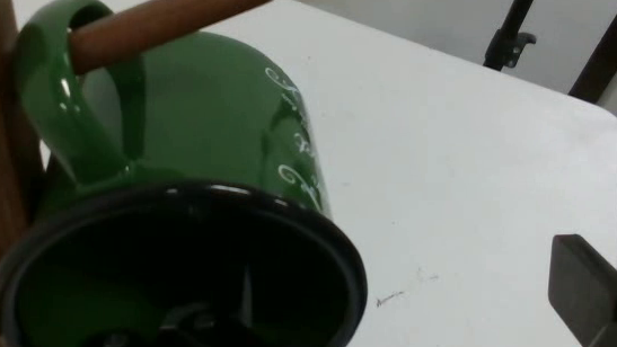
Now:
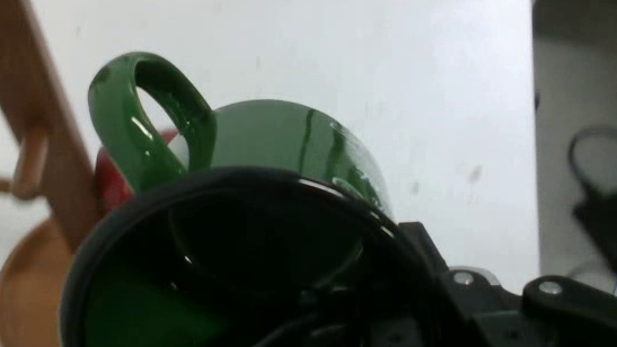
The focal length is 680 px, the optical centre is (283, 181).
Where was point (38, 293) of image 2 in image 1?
out of view
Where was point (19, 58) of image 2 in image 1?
out of view
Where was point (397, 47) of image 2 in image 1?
[465, 211]
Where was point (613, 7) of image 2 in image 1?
out of view
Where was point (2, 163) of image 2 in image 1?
out of view
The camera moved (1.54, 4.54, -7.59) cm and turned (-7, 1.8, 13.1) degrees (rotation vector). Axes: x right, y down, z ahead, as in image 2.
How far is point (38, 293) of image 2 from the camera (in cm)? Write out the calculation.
In image 1: out of view, so can't triangulate
Estimated depth ≈ 43.1 cm
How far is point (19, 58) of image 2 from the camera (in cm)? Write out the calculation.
In image 1: out of view, so can't triangulate
Estimated depth ≈ 25.1 cm
